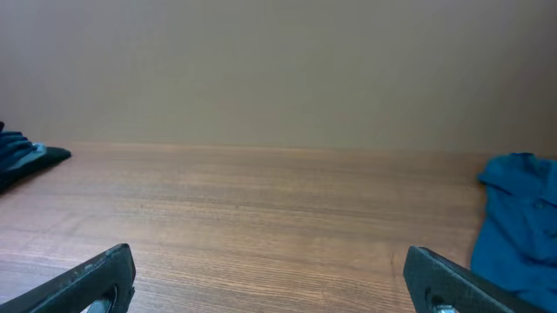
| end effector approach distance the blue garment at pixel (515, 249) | 173 mm |
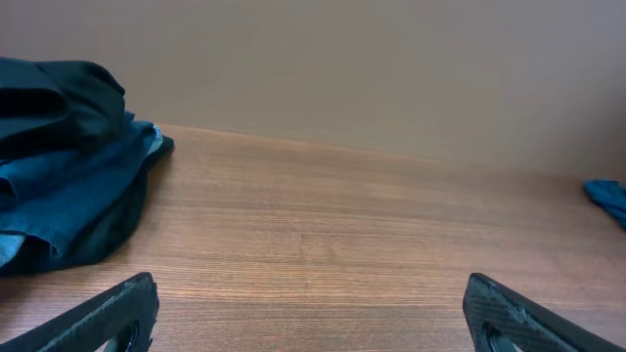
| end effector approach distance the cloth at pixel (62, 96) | 196 mm |
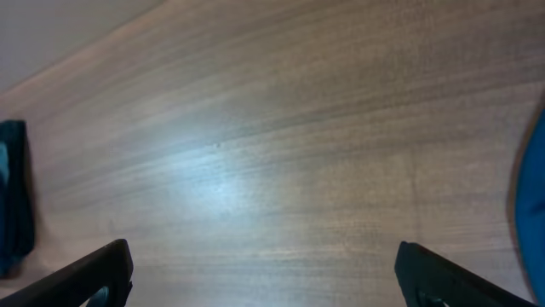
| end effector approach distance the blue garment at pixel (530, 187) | 127 mm |
